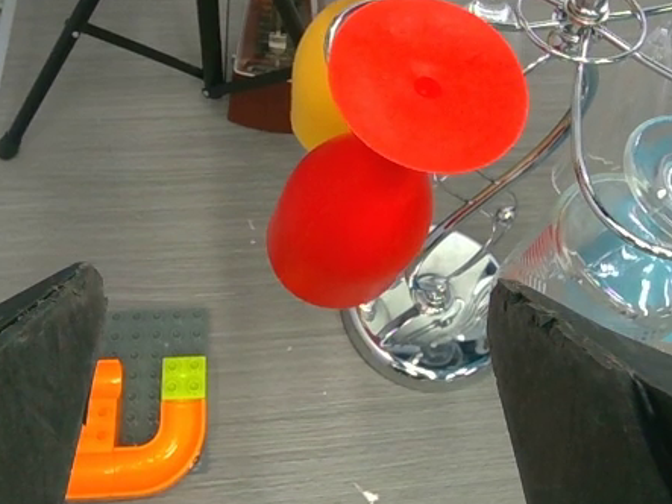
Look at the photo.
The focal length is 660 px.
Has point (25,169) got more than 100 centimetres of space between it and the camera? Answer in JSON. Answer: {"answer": false}
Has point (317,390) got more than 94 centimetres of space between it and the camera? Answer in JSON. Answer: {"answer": false}
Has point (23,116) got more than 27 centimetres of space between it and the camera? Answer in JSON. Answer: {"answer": true}
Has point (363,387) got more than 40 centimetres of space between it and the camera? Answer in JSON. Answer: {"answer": true}
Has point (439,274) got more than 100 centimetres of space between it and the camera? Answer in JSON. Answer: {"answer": false}
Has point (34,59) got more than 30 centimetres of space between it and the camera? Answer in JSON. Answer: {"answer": true}
